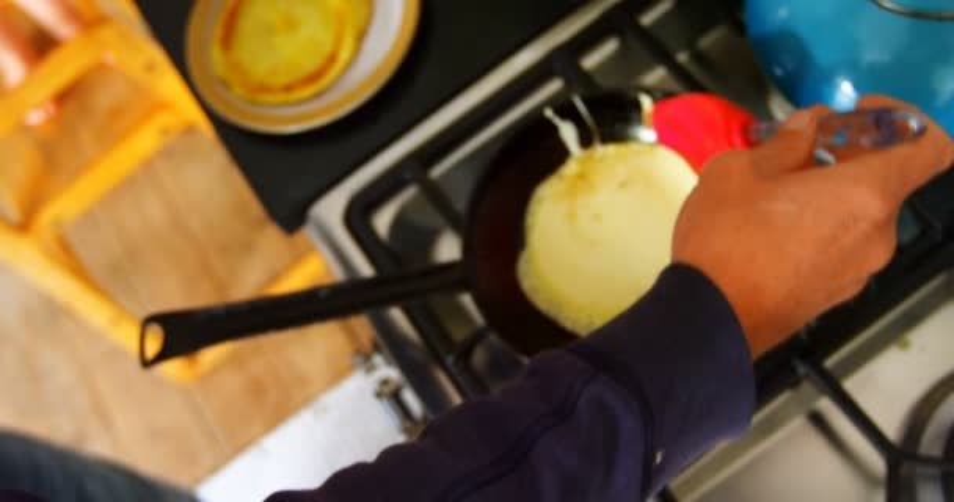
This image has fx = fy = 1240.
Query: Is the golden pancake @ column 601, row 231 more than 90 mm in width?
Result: Yes.
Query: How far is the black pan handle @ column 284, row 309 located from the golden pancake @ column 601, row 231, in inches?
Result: roughly 8.7 in
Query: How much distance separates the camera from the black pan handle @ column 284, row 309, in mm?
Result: 722 mm, roughly.
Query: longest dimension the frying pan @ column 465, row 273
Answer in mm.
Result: Around 389 mm long.
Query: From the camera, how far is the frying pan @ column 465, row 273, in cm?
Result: Its depth is about 79.5 cm.
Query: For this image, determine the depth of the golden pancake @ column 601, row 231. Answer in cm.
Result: I'd say 81.7 cm.
